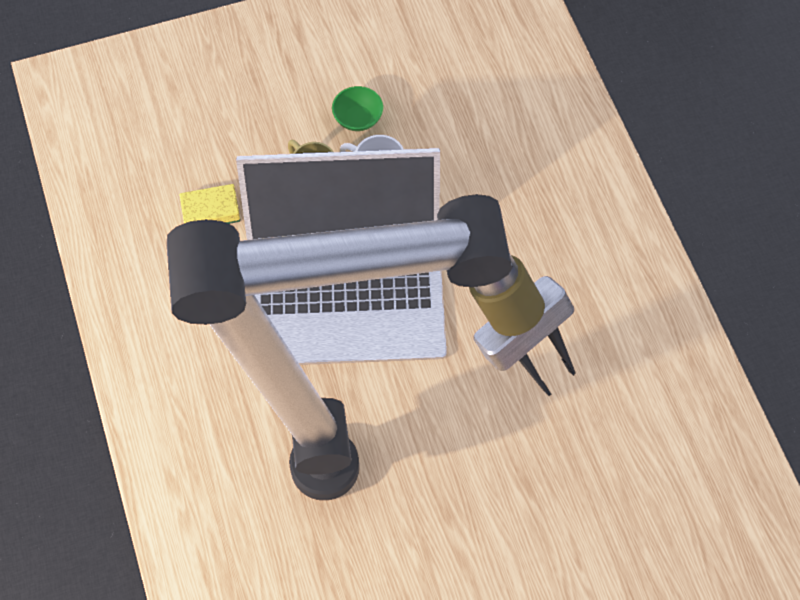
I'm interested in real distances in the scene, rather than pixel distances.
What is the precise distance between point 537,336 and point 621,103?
153.1cm

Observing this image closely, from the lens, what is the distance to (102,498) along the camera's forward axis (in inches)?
107.04

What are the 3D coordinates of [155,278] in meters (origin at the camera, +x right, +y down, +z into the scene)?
(-0.384, -0.034, 2.146)

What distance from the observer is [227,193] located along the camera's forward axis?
2.182 m

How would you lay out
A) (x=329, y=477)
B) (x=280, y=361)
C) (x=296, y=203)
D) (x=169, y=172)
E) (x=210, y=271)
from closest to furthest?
(x=210, y=271) → (x=280, y=361) → (x=329, y=477) → (x=296, y=203) → (x=169, y=172)

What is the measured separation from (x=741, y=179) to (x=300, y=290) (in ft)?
4.342

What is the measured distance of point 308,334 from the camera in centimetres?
208.8

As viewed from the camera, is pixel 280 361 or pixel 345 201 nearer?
pixel 280 361

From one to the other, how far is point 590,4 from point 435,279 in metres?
1.377

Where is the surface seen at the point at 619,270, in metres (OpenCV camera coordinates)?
(0.345, -0.046, 2.149)

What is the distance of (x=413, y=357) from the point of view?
2072 millimetres

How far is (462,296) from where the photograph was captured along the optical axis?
2130 mm

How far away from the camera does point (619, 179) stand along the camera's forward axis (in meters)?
2.224

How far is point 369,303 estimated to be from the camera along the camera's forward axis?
211.2 cm

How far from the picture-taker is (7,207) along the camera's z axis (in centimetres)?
301.8

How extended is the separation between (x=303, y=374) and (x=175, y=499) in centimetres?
40.6

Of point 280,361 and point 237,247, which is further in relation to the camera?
point 280,361
